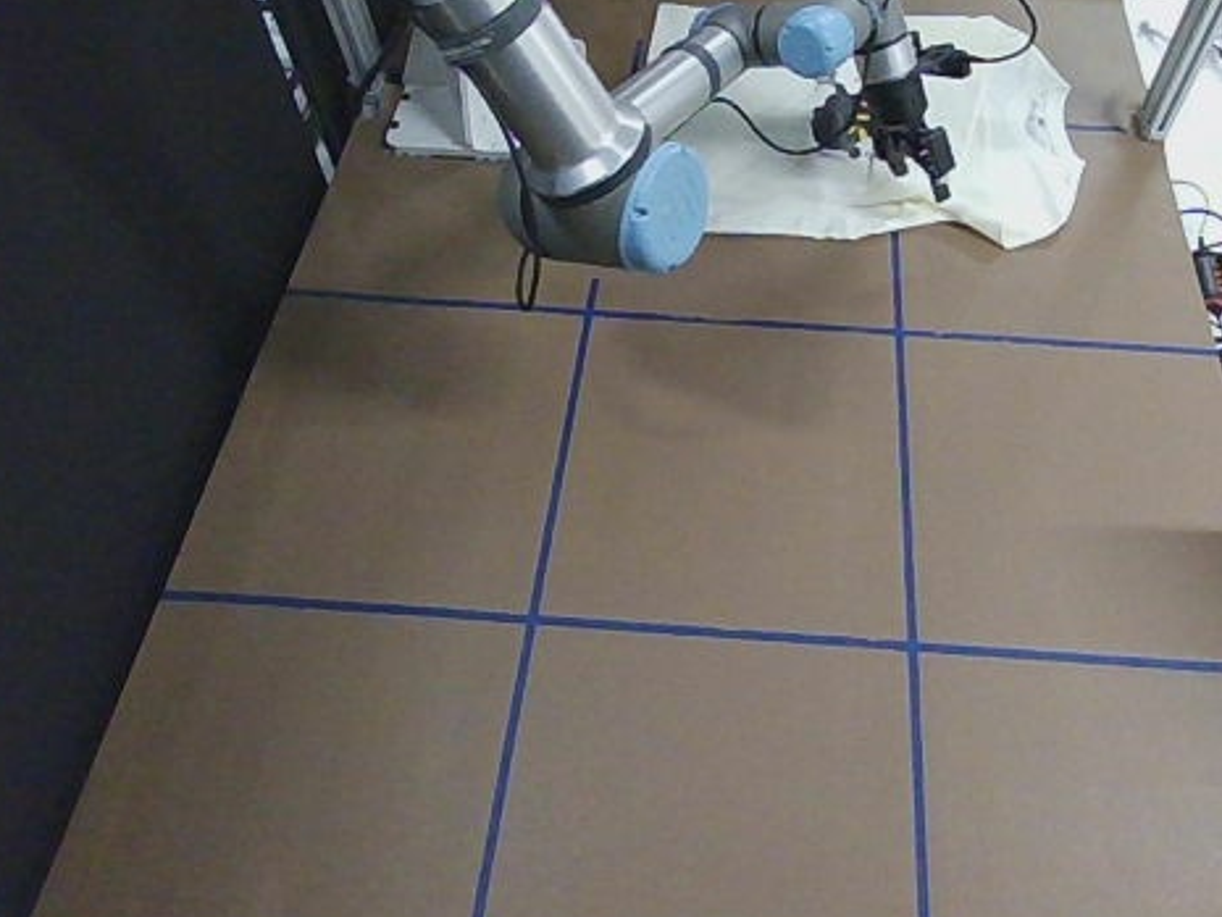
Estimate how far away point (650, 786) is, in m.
0.93
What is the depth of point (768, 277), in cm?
128.8
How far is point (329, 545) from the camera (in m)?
1.07
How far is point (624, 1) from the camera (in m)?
1.63
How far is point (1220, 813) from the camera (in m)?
0.91
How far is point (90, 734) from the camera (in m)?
0.99
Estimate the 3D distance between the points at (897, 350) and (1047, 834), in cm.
55.5
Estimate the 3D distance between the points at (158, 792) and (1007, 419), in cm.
97.3
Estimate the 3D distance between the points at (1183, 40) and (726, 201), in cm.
64.9
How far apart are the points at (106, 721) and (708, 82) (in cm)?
91.5
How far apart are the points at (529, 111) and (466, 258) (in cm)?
58.1
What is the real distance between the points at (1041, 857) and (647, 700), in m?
0.39
